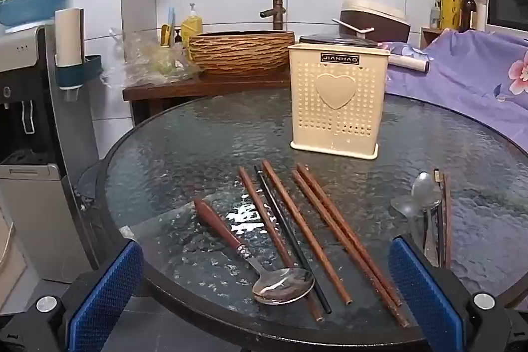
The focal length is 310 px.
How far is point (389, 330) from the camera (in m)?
0.180
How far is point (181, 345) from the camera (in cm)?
79.6
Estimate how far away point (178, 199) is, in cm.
35.0
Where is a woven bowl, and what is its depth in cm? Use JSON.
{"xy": [241, 53], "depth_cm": 93.5}
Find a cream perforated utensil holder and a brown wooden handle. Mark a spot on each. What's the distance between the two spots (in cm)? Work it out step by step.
Cream perforated utensil holder: at (335, 82), depth ≈ 40.7 cm
Brown wooden handle: at (205, 212), depth ≈ 30.6 cm
Gap across the image ≈ 22.3 cm
Depth gap = 40.7 - 30.6 = 10.1 cm
Total distance = sqrt(gap across the image^2 + depth gap^2) = sqrt(22.3^2 + 10.1^2) = 24.5 cm
